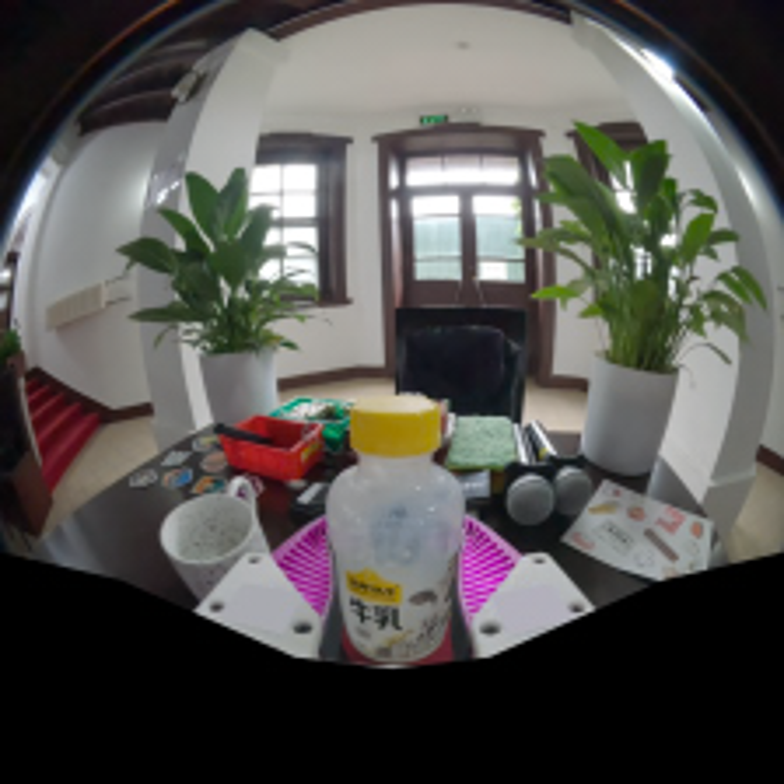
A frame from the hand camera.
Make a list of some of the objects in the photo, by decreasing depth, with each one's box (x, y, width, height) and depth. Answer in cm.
- black office chair: [396, 308, 129, 116], 82.5 cm
- small round sticker: [192, 434, 28, 18], 49.7 cm
- green plastic basket: [270, 396, 80, 56], 45.1 cm
- potted green plant: [119, 168, 199, 256], 43.6 cm
- small round sticker: [200, 452, 28, 20], 43.0 cm
- green sponge: [444, 416, 74, 53], 39.9 cm
- red plastic basket: [220, 416, 102, 67], 37.9 cm
- small round sticker: [130, 469, 28, 21], 36.1 cm
- black and silver microphone: [504, 430, 52, 95], 26.7 cm
- white speckled mug: [161, 476, 109, 122], 22.5 cm

